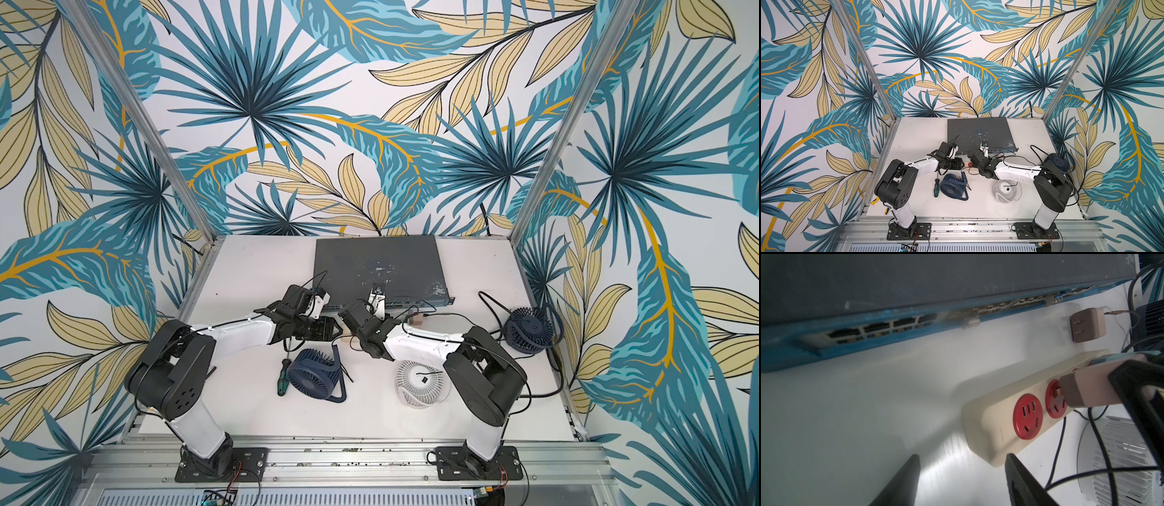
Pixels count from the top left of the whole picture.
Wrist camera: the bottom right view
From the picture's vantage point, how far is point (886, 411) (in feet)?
0.320

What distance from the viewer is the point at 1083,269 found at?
144mm

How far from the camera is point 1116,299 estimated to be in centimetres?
30.5

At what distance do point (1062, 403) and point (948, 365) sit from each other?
0.124 m

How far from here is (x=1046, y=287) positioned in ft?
0.378

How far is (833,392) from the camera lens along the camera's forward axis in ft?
0.278

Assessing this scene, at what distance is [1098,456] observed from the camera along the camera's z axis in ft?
0.651

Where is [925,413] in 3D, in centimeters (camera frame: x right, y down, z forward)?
(-2.9, 2.5, 11.0)

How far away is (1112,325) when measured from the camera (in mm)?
291

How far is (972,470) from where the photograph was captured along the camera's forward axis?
0.129m

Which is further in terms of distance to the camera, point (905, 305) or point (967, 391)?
point (967, 391)

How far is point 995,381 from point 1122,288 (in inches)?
16.71

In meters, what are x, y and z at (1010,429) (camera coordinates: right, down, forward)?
(0.039, 0.037, 0.113)

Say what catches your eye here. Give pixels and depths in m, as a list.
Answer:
- worktop (870, 406): 0.093 m
- strip (992, 420): 0.105 m
- pink plug (1084, 390): 0.110 m

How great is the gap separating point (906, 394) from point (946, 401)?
0.032 metres

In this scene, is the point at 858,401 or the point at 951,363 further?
the point at 951,363

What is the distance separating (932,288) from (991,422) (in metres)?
0.088

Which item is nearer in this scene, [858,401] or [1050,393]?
[858,401]
